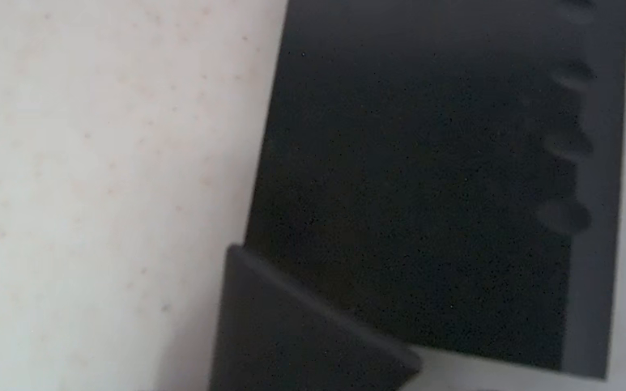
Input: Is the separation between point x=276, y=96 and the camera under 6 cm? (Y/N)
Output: N.
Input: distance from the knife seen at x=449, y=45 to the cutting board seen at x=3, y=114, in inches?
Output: ~3 in
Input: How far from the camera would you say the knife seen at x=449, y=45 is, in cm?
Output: Roughly 10 cm.
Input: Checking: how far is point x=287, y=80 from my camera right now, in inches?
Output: 4 in or so.
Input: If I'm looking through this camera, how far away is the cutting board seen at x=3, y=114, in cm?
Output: Its depth is about 10 cm.
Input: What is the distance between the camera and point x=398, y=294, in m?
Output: It's 0.10 m away.
